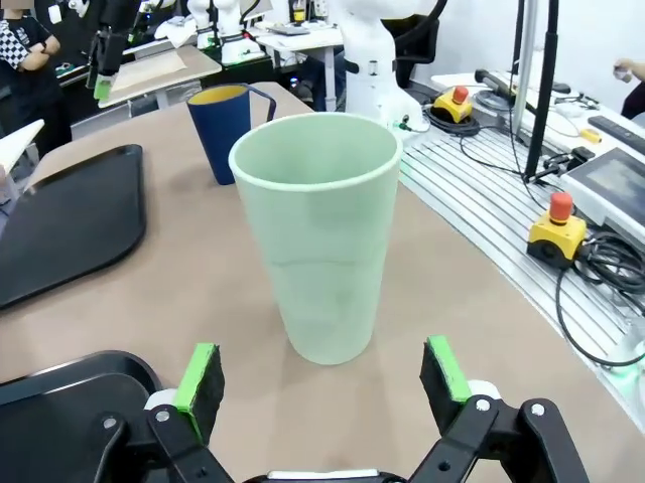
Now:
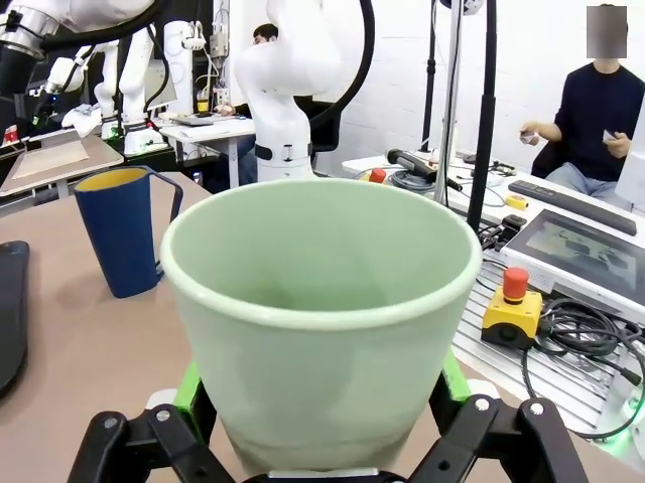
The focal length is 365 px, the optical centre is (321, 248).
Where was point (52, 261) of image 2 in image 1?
[163, 158]
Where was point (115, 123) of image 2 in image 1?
[211, 33]
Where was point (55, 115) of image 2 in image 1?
[149, 28]
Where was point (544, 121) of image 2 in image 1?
[638, 60]
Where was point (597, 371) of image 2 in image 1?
[625, 308]
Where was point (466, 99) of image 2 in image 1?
[563, 26]
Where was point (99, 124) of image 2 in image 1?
[193, 34]
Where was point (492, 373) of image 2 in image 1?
[529, 285]
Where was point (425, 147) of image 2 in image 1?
[516, 68]
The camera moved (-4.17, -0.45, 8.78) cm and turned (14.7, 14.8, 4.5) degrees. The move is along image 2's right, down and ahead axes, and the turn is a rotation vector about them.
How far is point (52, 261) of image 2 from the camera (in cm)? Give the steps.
Same point in image 1: (163, 158)
Lens distortion: too large to triangulate
Depth by eye: about 39.2 cm
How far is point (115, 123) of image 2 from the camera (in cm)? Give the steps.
Same point in image 1: (211, 33)
Lens distortion: too large to triangulate
Depth by eye: about 208.4 cm
